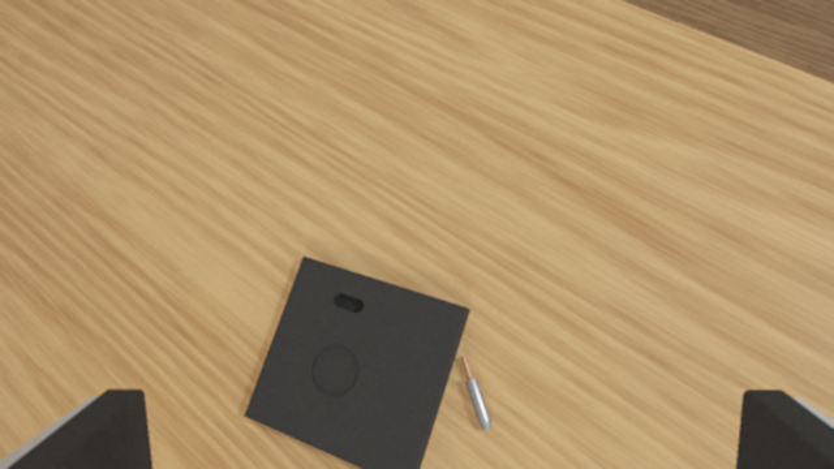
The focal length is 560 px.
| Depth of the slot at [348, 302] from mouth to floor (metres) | 0.01 |
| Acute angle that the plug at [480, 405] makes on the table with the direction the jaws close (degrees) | 72 |
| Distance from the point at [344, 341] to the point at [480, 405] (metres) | 0.12 |
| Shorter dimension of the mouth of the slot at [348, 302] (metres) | 0.01 |
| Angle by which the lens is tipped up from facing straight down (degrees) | 21 |
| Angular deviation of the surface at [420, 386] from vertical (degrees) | 90 |
